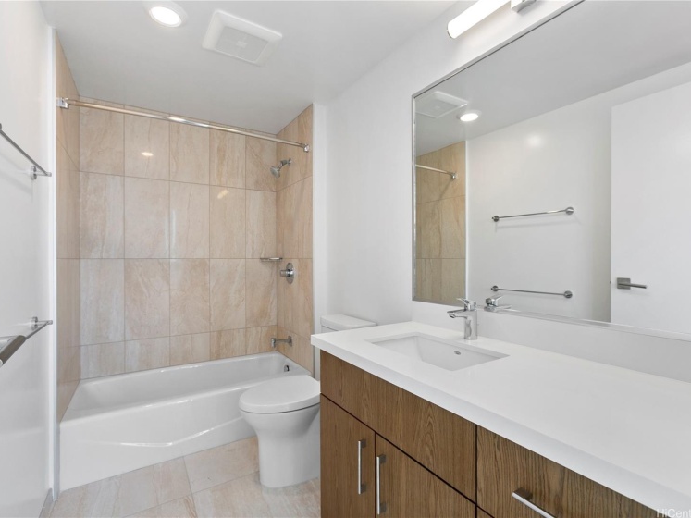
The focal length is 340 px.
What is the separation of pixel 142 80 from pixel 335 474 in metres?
2.49

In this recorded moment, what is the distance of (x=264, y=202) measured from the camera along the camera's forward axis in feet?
10.3

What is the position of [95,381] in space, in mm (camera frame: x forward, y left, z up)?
(2380, 1728, -848)

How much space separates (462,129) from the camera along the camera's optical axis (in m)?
1.53

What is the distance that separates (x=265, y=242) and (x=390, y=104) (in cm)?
176

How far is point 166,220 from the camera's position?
2.74m

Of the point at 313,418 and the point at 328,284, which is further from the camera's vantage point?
the point at 328,284

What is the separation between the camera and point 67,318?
1.99 metres

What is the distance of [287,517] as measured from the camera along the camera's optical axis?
1.58 meters

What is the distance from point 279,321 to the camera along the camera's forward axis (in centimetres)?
314

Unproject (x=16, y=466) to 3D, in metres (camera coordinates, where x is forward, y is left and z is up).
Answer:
(1.24, 1.19, -0.75)

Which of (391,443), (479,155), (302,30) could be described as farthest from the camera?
(302,30)

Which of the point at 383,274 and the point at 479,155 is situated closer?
the point at 479,155

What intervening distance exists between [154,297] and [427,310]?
2161mm

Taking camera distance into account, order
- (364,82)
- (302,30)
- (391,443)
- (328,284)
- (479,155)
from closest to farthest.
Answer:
1. (391,443)
2. (479,155)
3. (302,30)
4. (364,82)
5. (328,284)

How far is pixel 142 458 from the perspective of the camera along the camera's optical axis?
6.48 ft

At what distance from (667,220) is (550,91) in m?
0.58

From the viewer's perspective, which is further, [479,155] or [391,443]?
[479,155]

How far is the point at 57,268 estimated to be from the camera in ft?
5.76

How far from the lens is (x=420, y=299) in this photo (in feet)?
5.60

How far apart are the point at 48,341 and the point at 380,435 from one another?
1.71 m

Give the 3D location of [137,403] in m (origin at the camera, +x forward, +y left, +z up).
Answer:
(2.05, 1.24, -0.86)

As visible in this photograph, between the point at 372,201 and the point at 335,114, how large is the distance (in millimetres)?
833
